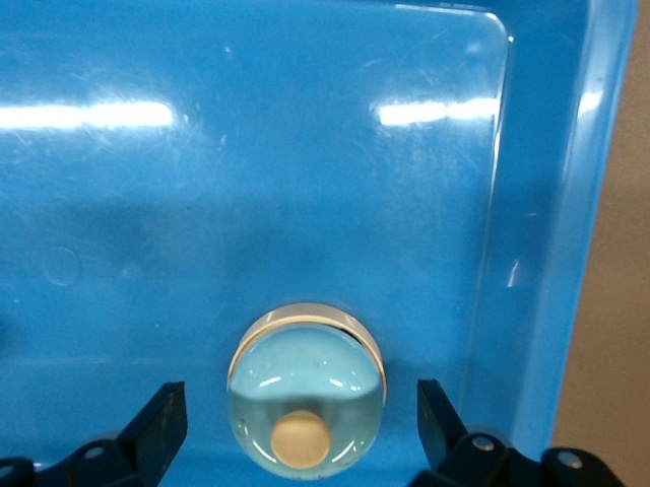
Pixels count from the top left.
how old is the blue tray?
Can't tell its age from the photo.
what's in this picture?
A shiny blue tray on a brown surface holds a round object with a light-blue dome and a beige rim and button, with two black gripper fingers at the bottom edge.
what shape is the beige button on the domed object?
It's round.
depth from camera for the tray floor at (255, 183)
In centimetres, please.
Around 15.4 cm.
